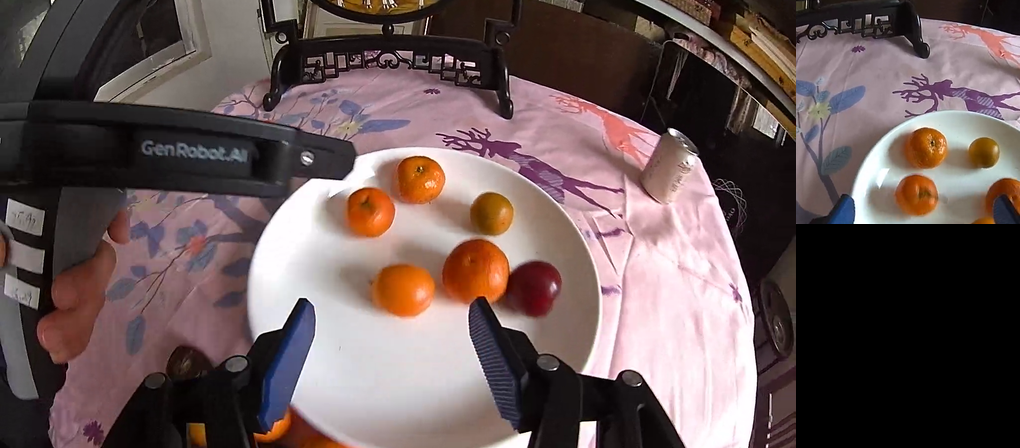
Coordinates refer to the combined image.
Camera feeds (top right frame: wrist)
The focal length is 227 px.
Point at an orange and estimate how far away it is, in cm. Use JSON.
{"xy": [916, 194], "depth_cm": 19.8}
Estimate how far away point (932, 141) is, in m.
0.231
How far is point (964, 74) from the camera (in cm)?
39.6
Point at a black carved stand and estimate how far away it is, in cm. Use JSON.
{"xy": [820, 25], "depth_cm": 33.1}
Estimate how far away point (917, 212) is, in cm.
20.0
